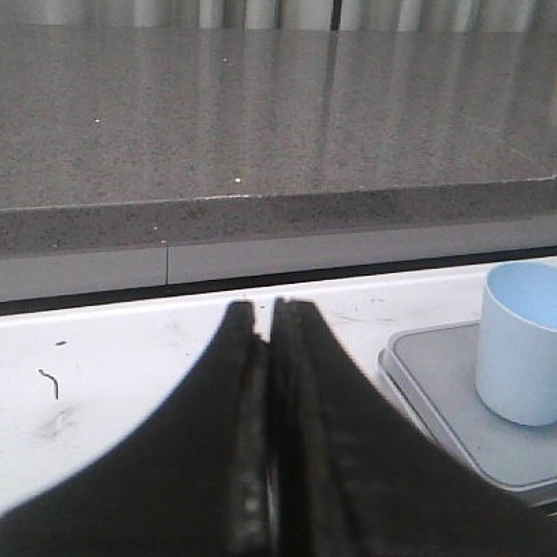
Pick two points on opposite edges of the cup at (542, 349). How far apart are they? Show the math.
Physical span ≈ 10.2 cm
Opposite edges: (532, 424), (554, 265)
Span in pixels = √((554 − 532)² + (424 − 265)²) = 161 px
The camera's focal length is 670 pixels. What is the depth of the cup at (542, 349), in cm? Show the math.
Depth = focal length × physical span / span in pixels = 670 × 10.2 / 161 = 42.4 cm
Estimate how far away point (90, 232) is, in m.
0.545
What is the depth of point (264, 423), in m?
0.091
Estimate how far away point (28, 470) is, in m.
0.419
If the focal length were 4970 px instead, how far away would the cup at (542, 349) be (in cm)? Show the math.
Depth = focal length × physical span / span in pixels = 4970 × 10.2 / 161 = 314.9 cm
